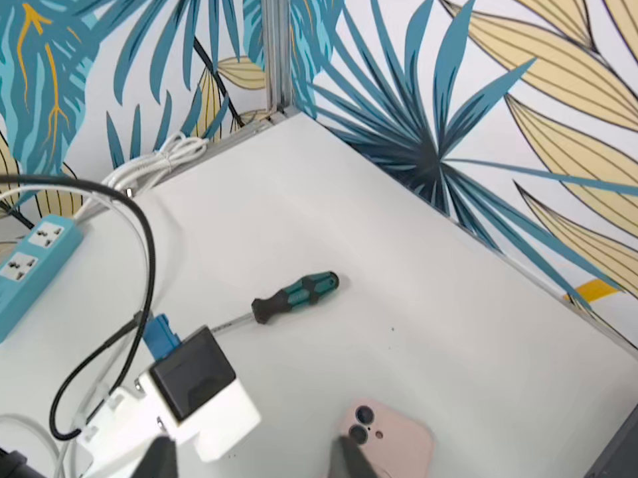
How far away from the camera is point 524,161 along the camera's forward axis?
1.695 ft

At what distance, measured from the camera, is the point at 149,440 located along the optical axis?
181 millimetres

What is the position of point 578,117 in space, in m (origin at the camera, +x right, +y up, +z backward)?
(0.236, 0.108, -0.452)

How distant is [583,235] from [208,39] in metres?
0.530

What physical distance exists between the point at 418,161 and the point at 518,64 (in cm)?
18.3

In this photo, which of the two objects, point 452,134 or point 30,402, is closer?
point 30,402

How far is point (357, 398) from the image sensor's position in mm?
454

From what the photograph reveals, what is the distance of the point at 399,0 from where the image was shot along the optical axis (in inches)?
20.76

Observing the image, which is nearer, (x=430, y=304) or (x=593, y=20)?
(x=593, y=20)

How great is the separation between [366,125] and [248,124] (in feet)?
0.766

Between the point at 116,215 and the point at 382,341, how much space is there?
0.379 m

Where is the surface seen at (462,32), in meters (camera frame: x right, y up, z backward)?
(0.148, 0.207, -0.493)

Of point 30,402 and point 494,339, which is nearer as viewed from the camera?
point 30,402

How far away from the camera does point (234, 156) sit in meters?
0.671

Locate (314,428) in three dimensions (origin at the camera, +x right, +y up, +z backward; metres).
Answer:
(-0.009, -0.163, -0.433)

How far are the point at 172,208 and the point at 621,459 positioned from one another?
0.515m

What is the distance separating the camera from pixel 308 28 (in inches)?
25.98

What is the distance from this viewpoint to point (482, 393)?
0.467 meters

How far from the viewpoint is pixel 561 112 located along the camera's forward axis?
46.2 cm

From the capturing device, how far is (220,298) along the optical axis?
0.514 metres

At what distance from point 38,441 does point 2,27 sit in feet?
1.364

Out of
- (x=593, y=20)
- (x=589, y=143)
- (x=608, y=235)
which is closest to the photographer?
(x=593, y=20)

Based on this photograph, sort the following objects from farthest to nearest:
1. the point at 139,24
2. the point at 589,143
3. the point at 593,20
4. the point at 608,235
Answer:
the point at 139,24 > the point at 608,235 > the point at 589,143 > the point at 593,20
